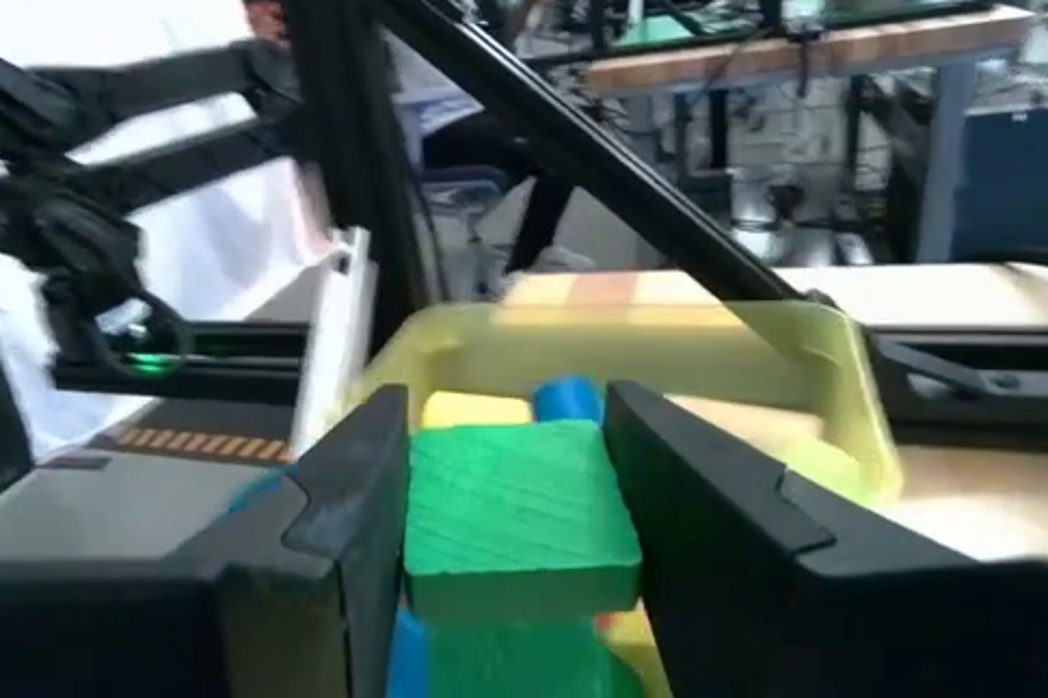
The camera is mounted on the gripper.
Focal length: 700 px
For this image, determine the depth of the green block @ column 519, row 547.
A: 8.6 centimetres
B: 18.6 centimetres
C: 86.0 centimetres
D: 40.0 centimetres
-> A
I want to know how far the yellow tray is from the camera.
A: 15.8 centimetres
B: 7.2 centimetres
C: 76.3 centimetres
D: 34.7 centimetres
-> D
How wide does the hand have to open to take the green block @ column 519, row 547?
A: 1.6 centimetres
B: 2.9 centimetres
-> B
